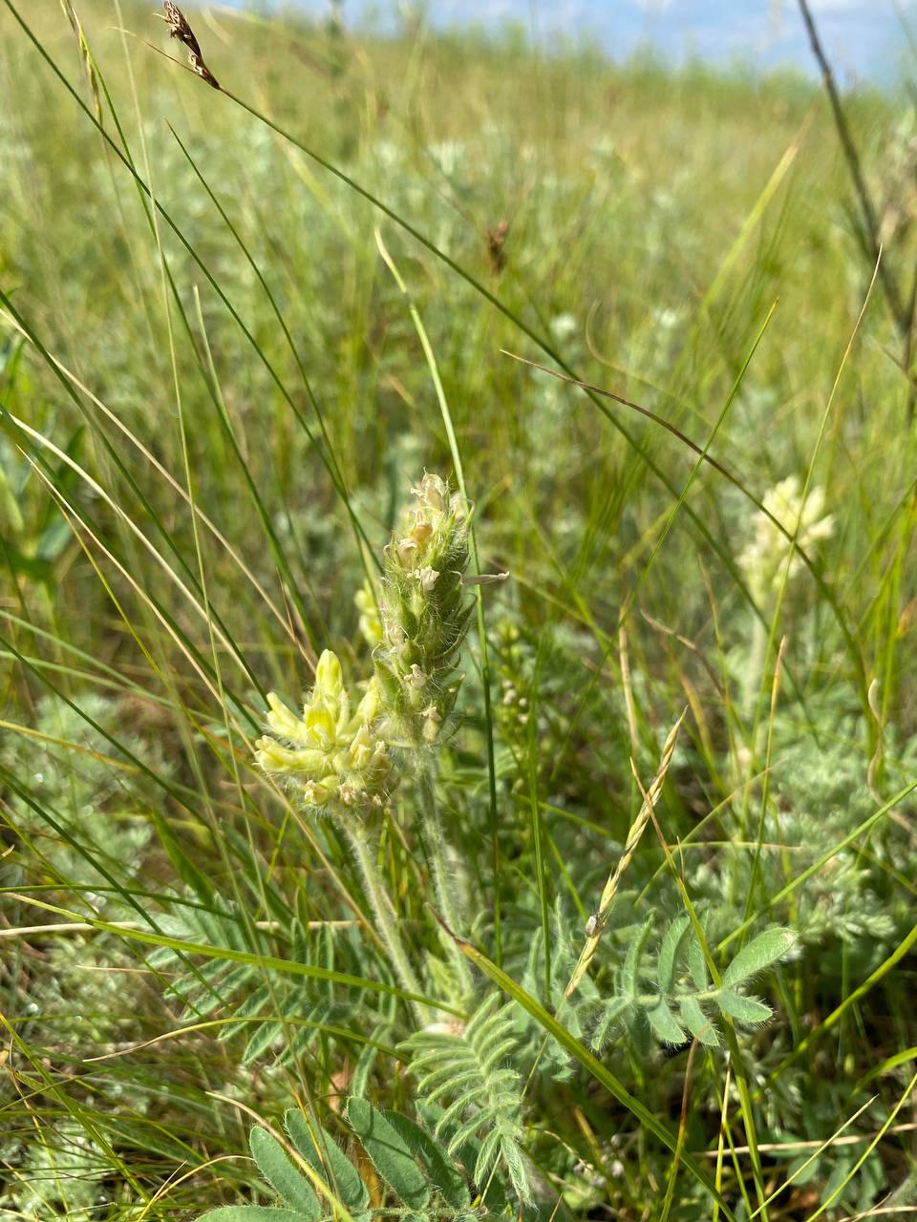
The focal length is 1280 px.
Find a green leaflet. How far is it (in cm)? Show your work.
Pixel: (388, 1152)
Edge pixels: (351, 1099), (423, 1205)
Size in the image = √((423 - 351)² + (1205 - 1099)²) = 128 px
Real size ≈ 2.1 cm
Depth = focal length × real size / size in the image = 1280 × 2.1 / 128 = 21.0 cm
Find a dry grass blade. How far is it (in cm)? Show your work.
Pixel: (624, 860)
Edge pixels: (567, 995), (685, 709)
Size in the image = √((685 - 567)² + (995 - 709)²) = 309 px
Real size ≈ 5.1 cm
Depth = focal length × real size / size in the image = 1280 × 5.1 / 309 = 21.1 cm
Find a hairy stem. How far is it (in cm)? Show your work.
Pixel: (443, 873)
Edge pixels: (420, 763), (465, 995)
Size in the image = √((465 - 420)² + (995 - 763)²) = 236 px
Real size ≈ 4.2 cm
Depth = focal length × real size / size in the image = 1280 × 4.2 / 236 = 22.8 cm
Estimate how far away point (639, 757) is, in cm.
30.1
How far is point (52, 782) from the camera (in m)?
0.31
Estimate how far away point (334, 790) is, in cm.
21.4
